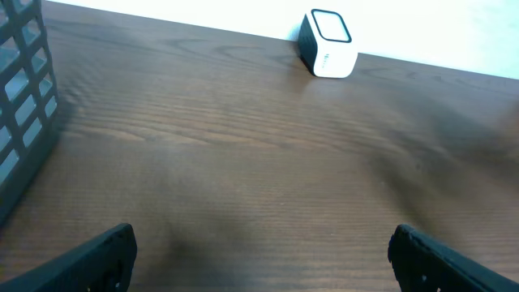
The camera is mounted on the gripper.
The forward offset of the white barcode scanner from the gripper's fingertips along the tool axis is 42.3 centimeters.
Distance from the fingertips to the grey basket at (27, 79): 21.5 centimeters.
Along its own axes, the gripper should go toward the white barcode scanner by 11.6 centimeters right and 2.4 centimeters up.
